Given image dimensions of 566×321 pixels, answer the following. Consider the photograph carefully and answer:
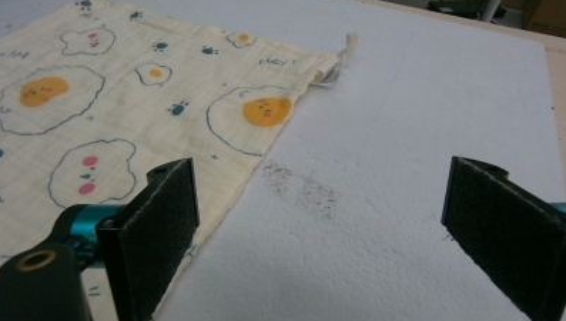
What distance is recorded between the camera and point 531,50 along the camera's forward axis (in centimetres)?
30.3

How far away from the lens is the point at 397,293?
141mm

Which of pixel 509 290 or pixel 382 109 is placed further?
pixel 382 109

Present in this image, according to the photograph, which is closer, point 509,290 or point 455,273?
point 509,290

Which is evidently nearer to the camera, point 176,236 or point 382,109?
point 176,236

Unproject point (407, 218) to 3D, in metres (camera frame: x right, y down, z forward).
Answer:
(0.068, 0.032, 0.169)

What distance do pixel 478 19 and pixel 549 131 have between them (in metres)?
2.028

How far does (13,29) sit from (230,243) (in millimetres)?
332

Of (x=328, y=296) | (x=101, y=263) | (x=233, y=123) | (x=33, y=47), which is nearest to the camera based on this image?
(x=101, y=263)

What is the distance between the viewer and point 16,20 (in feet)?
1.060

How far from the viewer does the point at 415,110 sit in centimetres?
23.3

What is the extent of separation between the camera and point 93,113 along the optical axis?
0.736ft

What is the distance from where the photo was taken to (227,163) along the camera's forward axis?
0.635 feet

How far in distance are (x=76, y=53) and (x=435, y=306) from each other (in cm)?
33.5

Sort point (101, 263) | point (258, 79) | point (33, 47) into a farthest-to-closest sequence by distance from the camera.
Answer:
point (33, 47)
point (258, 79)
point (101, 263)

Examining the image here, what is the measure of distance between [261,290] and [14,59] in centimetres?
29.8

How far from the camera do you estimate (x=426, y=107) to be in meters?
0.236

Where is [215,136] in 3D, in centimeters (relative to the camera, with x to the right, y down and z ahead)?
(-4.5, -1.6, 21.0)

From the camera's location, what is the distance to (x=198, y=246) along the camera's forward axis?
6.12 inches

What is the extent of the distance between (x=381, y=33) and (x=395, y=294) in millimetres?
268

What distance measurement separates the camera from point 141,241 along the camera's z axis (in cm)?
7.0

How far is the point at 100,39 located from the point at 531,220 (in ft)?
1.157

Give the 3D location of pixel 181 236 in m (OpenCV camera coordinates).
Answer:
(-0.030, 0.022, 0.092)
